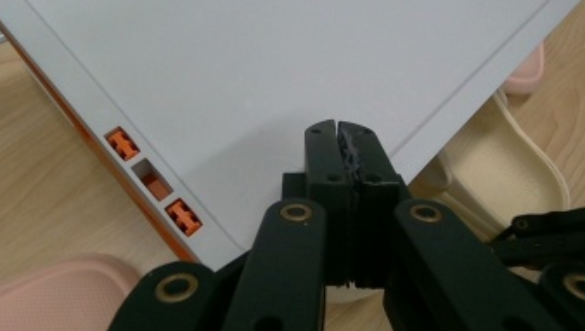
How much distance separates the camera from pixel (x=111, y=158)?
10.4 centimeters

What is the distance between pixel (x=83, y=49) and pixel (x=400, y=21), measured point to point?
10.7 centimeters

In this image, is pixel (x=400, y=21) over 6 centimeters away from the camera? Reply YES or NO.
YES

Quick check: how far is pixel (x=521, y=0) from pixel (x=111, y=158)?
16.9 centimeters

What is the depth value of pixel (x=521, y=0)?
15.2 centimeters

Estimate the camera's range to pixel (x=23, y=191).
25.6 centimeters

Along the viewing direction, how far away is pixel (x=83, y=49)?
11.1 centimeters

What distance is pixel (x=78, y=92) from the camera at?
10.5 centimeters

